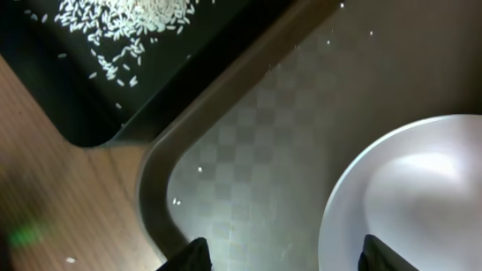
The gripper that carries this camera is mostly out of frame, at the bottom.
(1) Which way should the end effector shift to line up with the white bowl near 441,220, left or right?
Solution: Right
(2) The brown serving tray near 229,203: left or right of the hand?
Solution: Left
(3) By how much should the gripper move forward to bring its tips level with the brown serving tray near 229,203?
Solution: About 3.3 inches
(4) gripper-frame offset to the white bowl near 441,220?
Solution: 3.6 inches right; 1.1 inches down; 2.4 inches forward
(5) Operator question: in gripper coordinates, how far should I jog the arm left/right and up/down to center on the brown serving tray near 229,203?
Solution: 1.3 inches left; 1.3 inches down
